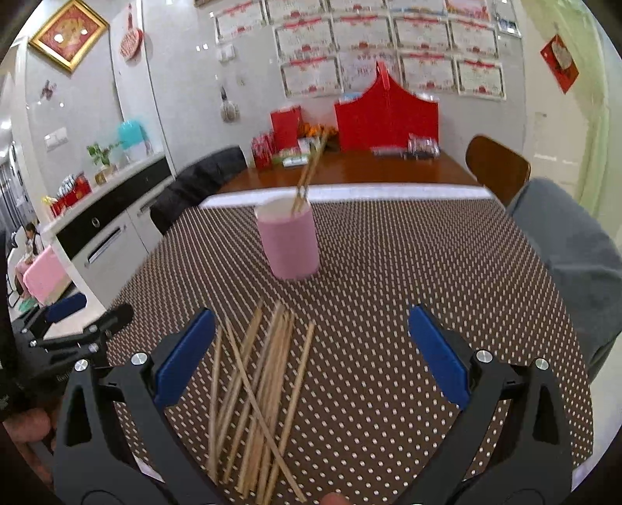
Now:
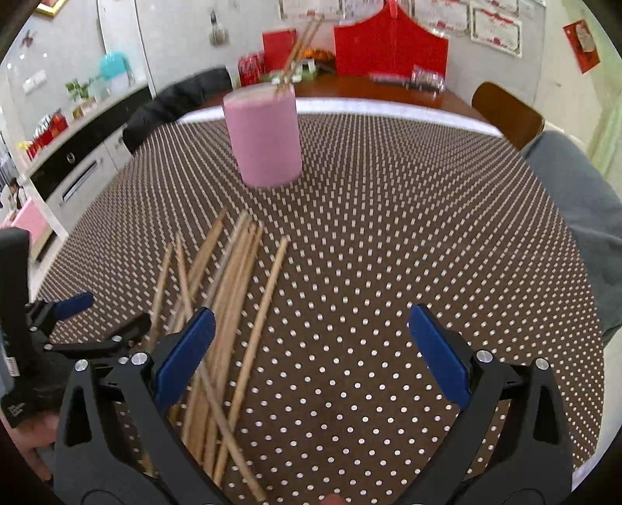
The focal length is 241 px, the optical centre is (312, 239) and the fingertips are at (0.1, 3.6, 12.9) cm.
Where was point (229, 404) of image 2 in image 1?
[278, 438]
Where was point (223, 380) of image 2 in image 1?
[274, 421]
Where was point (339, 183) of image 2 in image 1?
[350, 274]
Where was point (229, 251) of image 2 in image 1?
[270, 333]
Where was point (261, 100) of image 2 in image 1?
[286, 218]
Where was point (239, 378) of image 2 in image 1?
[286, 419]
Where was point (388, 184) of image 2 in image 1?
[394, 270]
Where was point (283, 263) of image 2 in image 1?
[312, 340]
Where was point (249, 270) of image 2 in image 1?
[287, 346]
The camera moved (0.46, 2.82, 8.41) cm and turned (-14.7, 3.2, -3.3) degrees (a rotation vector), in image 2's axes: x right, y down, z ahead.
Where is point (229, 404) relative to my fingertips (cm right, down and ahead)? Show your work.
In image 1: (278, 438)
Lens distortion: too large to triangulate
Depth ≈ 13.3 cm
Right of the camera ≈ -5.9 cm
Down from the camera ≈ 11.7 cm
Offset = (right, down, depth) − fingertips = (-5.9, 11.7, 13.3) − (0.1, 3.6, 12.9) = (-6.0, 8.1, 0.4) cm
Between the fingers? no
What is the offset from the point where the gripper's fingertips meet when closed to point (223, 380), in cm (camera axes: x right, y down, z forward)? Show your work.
In image 1: (274, 421)
Lens distortion: too large to triangulate
Depth ≈ 14.3 cm
Right of the camera ≈ -6.4 cm
Down from the camera ≈ 10.2 cm
Offset = (right, down, depth) − fingertips = (-6.4, 10.2, 14.3) − (0.1, 3.6, 12.9) = (-6.5, 6.6, 1.4) cm
Between the fingers? no
